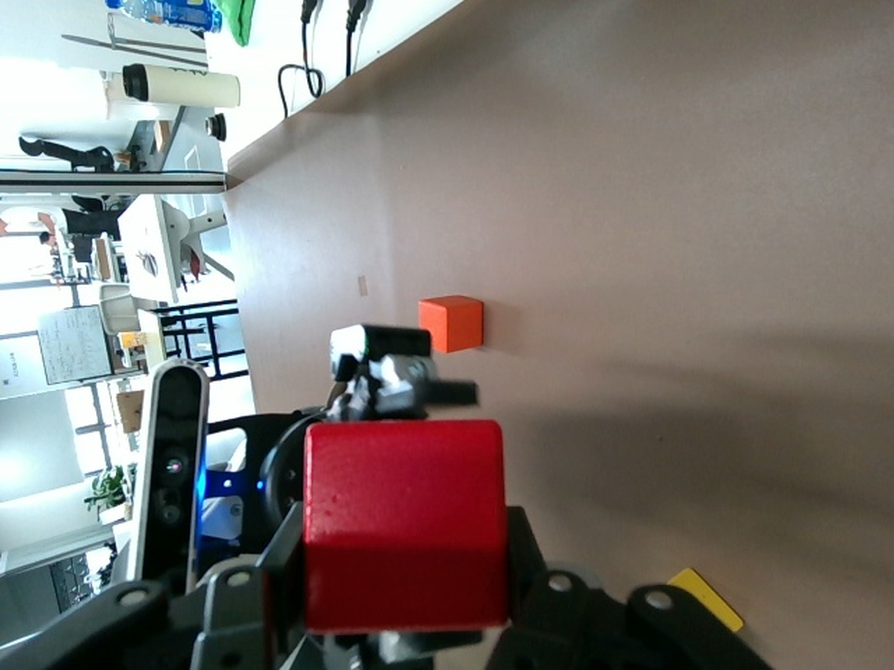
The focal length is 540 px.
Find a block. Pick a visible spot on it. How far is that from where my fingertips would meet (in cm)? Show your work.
Where the fingertips would meet: at (414, 533), depth ~ 16.4 cm
Block: at (404, 522), depth ~ 13.7 cm
Ahead = object depth - fingertip depth = 13.7 - 16.4 = -2.7 cm
Right of the fingertips ~ -0.1 cm
Down from the fingertips ~ -1.3 cm
Straight-line distance = sqrt(ahead**2 + right**2 + down**2) = sqrt((-2.7)**2 + (-0.1)**2 + (-1.3)**2) = 3.0 cm
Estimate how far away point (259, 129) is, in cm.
104.6
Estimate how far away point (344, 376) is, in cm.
23.3
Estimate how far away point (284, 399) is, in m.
1.170
